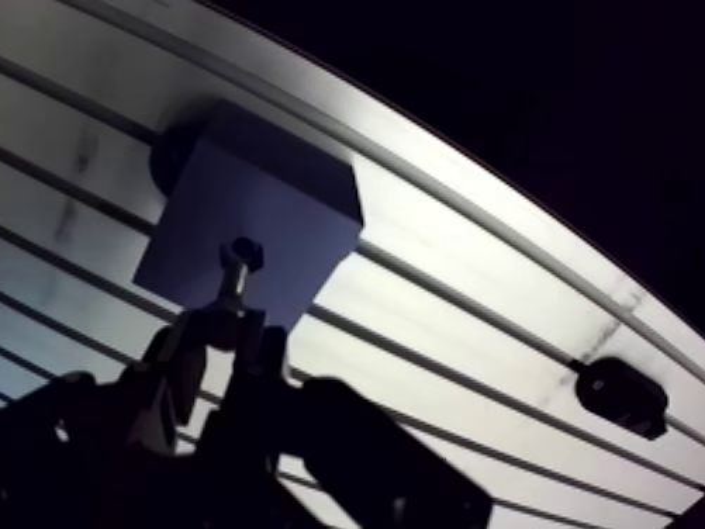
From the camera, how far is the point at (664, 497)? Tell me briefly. It's 47.0 cm away.
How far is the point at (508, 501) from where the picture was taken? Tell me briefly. It's roughly 44.8 cm from the lens.
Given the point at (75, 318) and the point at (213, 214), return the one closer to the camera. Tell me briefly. The point at (213, 214), by the look of it.
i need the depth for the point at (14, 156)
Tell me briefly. Roughly 26.3 cm.
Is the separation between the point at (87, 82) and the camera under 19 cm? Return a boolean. false
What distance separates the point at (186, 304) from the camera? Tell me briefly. About 23.0 cm from the camera.
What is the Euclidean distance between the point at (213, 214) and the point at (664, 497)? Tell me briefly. Just about 54.4 cm.
